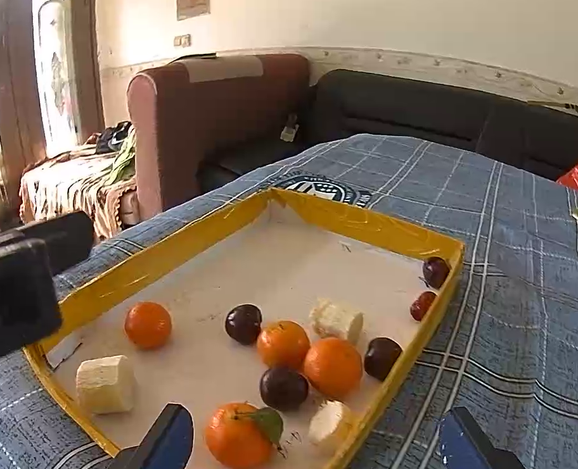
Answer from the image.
the tray @ (366, 230) distance from lens (mm):
402
pixel (18, 297) distance from lens (mm):
72
the woven plaid cloth @ (542, 376) distance from lens (mm):
238
pixel (461, 453) distance from lens (mm):
81
the plums @ (284, 387) distance from lens (mm):
219
pixel (520, 140) distance from lens (mm):
1337
distance camera to pixel (150, 57) (mm):
2659
